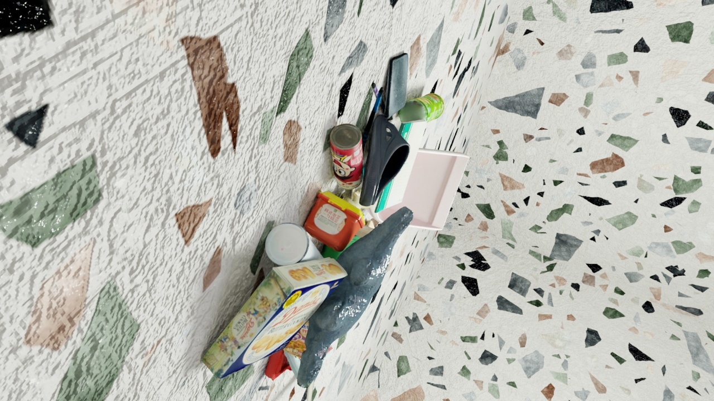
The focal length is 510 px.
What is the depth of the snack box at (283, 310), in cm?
76.7
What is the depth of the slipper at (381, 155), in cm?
100.8
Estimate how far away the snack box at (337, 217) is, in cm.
90.7
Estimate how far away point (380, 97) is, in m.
1.04
